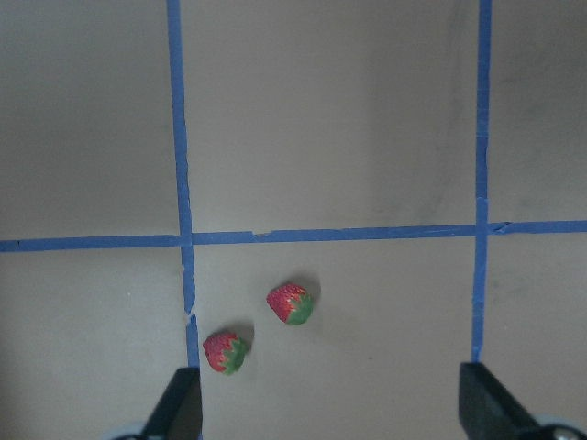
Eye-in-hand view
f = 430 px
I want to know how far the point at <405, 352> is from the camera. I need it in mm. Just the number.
366
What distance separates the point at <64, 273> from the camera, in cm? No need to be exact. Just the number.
35
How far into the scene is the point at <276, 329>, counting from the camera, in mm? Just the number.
362
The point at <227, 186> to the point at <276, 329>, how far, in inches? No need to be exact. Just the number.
5
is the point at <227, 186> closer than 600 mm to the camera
Yes.
